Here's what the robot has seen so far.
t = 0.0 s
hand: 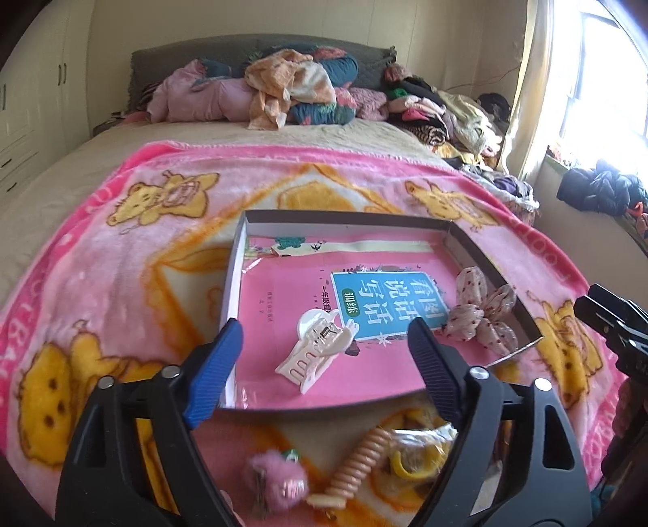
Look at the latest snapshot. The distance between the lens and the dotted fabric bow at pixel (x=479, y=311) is 209 millimetres.
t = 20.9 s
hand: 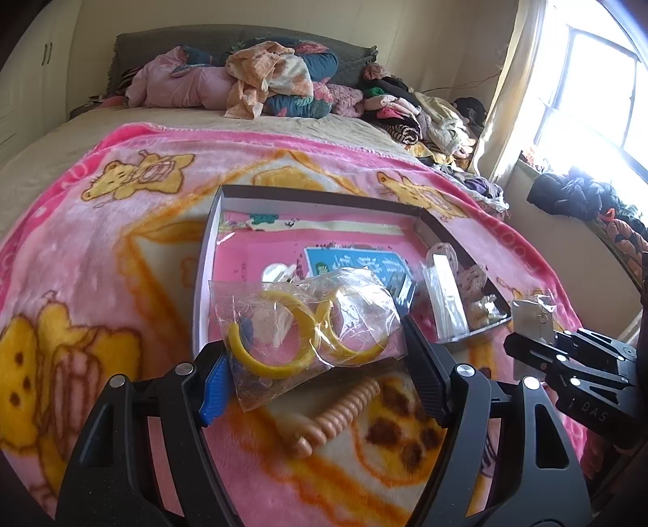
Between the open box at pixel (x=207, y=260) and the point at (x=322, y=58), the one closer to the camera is the open box at pixel (x=207, y=260).
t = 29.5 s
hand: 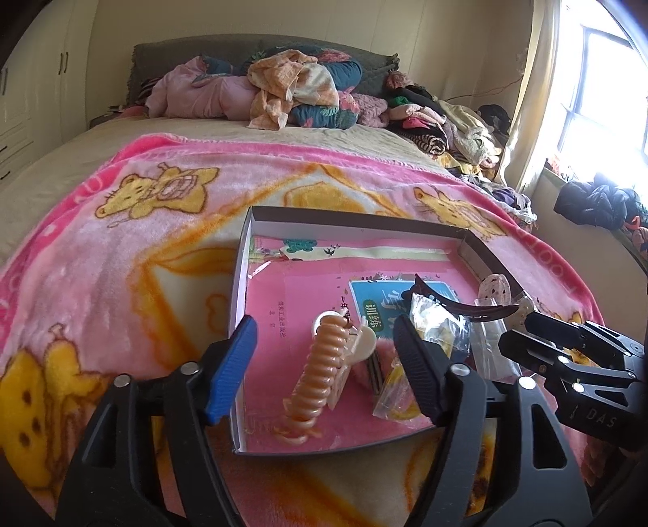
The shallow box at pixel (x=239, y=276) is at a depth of 180 millimetres.
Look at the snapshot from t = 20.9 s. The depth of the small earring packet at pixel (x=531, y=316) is 136 millimetres.
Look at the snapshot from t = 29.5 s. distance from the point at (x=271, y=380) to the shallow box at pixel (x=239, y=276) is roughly 80 millimetres
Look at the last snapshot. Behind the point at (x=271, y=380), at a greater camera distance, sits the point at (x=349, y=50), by 1309 millimetres.
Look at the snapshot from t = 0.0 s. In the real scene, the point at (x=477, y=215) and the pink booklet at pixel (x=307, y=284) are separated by 434 millimetres, point to point.
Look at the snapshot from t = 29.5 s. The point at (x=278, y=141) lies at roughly 682 millimetres from the camera.
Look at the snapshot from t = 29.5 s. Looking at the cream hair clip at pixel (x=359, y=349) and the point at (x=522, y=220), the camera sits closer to the cream hair clip at pixel (x=359, y=349).
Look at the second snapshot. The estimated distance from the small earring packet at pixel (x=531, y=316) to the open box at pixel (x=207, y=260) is 261 millimetres.
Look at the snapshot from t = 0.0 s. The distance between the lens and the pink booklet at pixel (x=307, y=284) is 251 millimetres.
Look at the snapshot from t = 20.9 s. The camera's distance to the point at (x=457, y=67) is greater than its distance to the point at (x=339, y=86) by 300 millimetres.
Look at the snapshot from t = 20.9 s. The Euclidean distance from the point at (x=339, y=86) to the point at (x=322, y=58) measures 447 millimetres.
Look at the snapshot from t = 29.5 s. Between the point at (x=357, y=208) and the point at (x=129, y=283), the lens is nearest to the point at (x=129, y=283).
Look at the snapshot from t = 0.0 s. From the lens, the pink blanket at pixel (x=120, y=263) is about 231 millimetres away.
